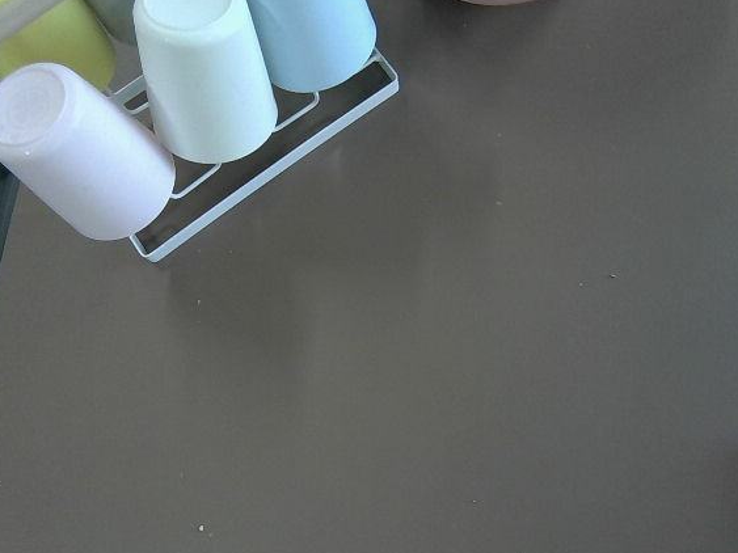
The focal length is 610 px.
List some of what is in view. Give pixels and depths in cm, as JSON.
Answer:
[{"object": "cup rack", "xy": [285, 156], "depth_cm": 46.5}]

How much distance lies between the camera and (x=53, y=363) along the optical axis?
45.9 cm

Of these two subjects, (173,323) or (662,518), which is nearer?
(662,518)

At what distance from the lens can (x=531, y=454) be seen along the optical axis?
39.3 centimetres

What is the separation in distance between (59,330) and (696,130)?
0.491 metres

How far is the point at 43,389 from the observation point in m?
0.454

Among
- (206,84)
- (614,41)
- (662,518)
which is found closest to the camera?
(206,84)

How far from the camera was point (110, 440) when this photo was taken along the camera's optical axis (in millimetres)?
436

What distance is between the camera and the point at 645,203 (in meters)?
0.426

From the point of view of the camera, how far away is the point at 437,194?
0.450 metres

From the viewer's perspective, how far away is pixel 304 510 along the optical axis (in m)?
0.404

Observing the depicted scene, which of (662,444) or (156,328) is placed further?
(156,328)

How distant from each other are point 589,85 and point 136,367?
0.394 metres

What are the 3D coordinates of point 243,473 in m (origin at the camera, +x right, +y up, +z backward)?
(-0.087, -0.136, -0.416)

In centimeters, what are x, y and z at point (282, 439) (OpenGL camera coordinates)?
(-6.0, -11.3, -41.9)

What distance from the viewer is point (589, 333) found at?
40.8 cm

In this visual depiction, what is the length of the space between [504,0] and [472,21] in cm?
4.7

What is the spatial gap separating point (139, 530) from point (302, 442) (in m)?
0.128
